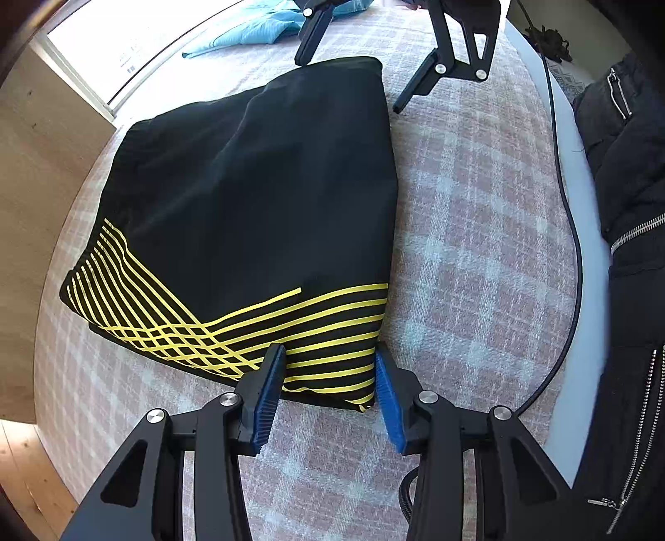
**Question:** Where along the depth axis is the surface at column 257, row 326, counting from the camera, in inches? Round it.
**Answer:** 5 inches

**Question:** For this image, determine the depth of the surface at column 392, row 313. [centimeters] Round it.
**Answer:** 14 centimeters

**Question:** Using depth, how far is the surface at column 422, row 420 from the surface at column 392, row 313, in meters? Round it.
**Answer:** 0.08 meters

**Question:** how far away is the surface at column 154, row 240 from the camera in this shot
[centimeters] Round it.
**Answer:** 16 centimeters

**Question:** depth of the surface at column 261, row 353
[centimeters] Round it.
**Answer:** 13 centimeters

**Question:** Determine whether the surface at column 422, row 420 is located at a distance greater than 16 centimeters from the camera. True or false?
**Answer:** False

